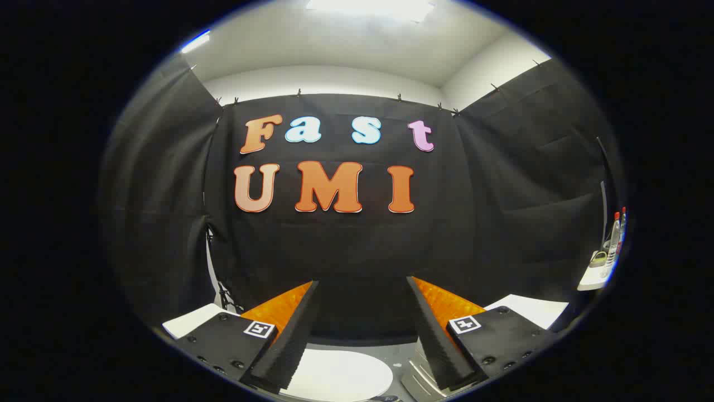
<question>Could you work out the distance between the spot at (408, 148) and the spot at (335, 147)? Answer in inches. Roughly is fine. Say it as you would aloud.</question>
<answer>twenty inches</answer>
<question>Does the spot at (280, 89) lie farther from the camera than the spot at (466, 245)? Reply YES or NO.</question>
<answer>YES</answer>
<question>i need the depth for the spot at (384, 268)
Answer in inches. Roughly is fine. Say it as you would aloud.</question>
<answer>forty-one inches</answer>
<question>Estimate the distance that separates the spot at (301, 264) and the spot at (280, 89). Answer in inches. Roughly is fine. Say it as you would aloud.</question>
<answer>one hundred inches</answer>
<question>Depth to the spot at (371, 156), please. Answer in inches. Roughly is fine. Say it as you would aloud.</question>
<answer>forty-four inches</answer>
